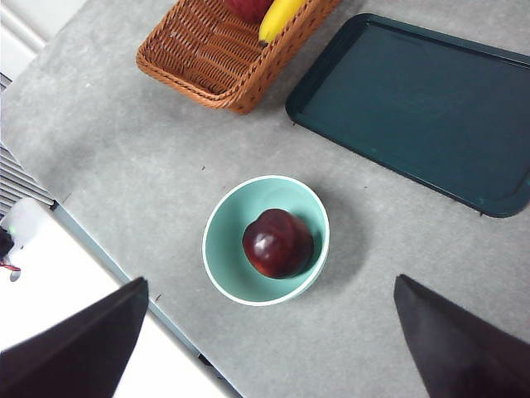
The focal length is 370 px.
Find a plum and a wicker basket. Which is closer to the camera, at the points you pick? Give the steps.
Plum: at (278, 244), depth ≈ 32.0 cm
Wicker basket: at (207, 66), depth ≈ 51.5 cm
Depths: 32.0 < 51.5
Closer: plum
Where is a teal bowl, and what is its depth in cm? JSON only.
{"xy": [221, 259], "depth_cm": 36.7}
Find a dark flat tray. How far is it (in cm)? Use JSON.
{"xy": [423, 99], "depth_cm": 38.7}
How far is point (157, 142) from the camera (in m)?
0.500
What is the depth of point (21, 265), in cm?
49.7
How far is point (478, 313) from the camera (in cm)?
29.9
